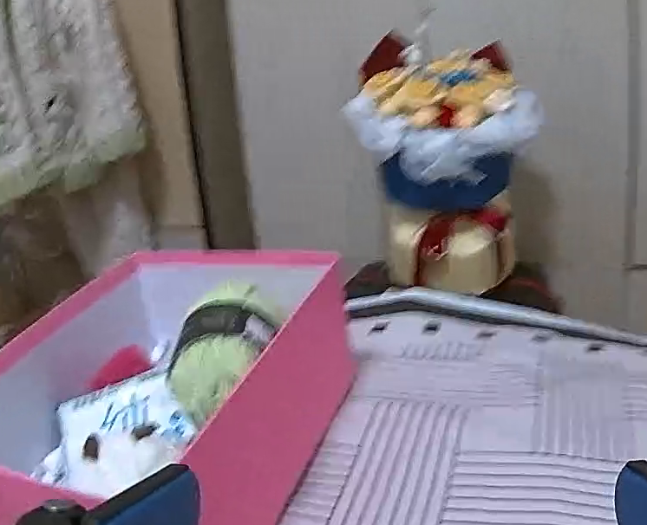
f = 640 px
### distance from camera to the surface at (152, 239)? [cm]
148.2 centimeters.

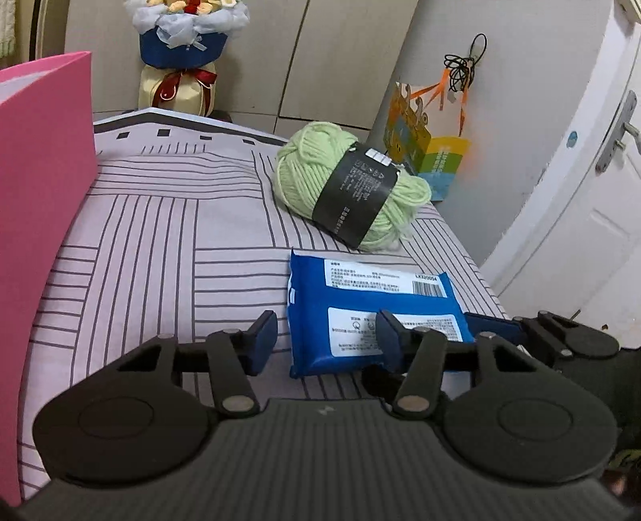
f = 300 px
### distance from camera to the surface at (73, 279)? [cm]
13.9 centimeters.

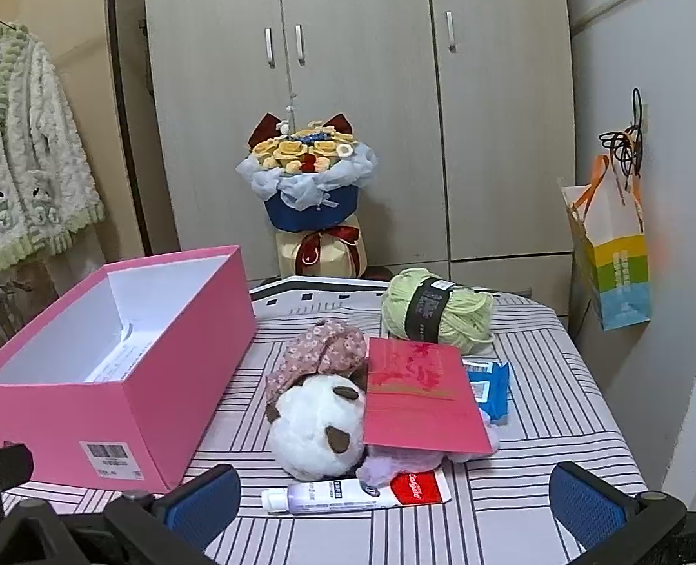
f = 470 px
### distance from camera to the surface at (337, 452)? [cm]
31.6 centimeters.

